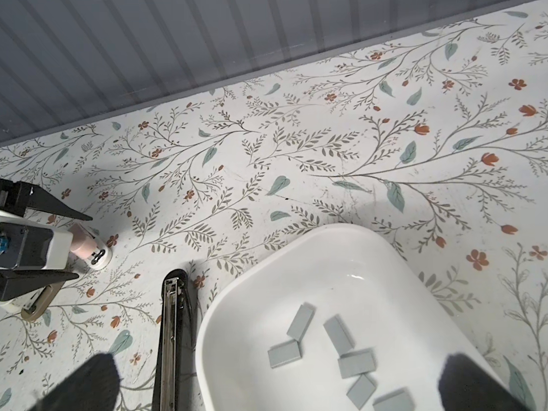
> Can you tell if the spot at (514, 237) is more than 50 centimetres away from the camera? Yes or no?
No
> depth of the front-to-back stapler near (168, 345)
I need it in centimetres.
30.1
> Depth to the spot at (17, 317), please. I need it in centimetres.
40.2
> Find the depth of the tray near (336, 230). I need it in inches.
10.4
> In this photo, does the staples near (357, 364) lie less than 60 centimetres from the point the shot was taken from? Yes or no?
Yes
